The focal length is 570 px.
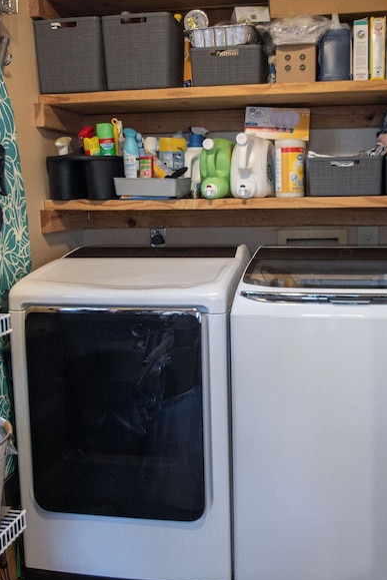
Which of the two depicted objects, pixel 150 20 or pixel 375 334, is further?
pixel 150 20

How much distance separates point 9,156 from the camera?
69.9 inches

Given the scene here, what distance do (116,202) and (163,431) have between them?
0.79 meters

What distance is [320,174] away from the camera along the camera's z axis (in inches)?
71.5

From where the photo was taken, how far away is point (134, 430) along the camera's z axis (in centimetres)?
171

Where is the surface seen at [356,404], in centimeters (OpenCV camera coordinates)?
(44, 31, 152)

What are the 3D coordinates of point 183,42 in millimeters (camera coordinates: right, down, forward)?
(-35, -882, 1964)

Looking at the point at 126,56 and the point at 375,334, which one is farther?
the point at 126,56

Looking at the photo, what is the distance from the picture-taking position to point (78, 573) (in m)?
1.82

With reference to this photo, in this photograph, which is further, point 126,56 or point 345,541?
point 126,56

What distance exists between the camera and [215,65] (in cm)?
185

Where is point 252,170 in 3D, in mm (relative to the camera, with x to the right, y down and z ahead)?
(198, -403, 1868)

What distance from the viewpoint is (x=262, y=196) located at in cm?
190

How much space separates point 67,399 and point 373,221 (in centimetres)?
126

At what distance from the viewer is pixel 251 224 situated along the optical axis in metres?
2.20

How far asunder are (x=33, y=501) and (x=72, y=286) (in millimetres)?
686

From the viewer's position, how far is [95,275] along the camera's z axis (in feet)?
5.85

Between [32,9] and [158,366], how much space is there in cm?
129

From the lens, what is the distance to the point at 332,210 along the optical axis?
2.13m

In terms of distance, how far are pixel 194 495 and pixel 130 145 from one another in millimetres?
1155

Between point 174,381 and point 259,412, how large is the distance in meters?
0.26
